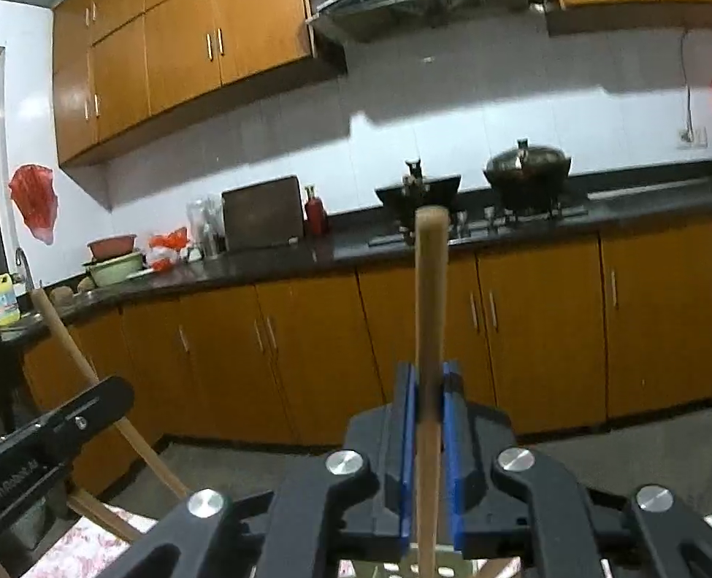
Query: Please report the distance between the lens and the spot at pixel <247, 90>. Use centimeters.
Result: roughly 173.9 cm
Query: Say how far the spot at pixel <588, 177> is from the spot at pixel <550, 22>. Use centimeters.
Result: roughly 66.3 cm
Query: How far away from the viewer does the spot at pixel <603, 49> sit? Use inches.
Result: roughly 57.2 in
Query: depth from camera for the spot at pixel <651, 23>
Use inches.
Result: roughly 50.6 in
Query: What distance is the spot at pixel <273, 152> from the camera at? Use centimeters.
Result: roughly 200.9 cm
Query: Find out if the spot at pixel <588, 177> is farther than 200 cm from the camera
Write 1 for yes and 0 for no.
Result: 0
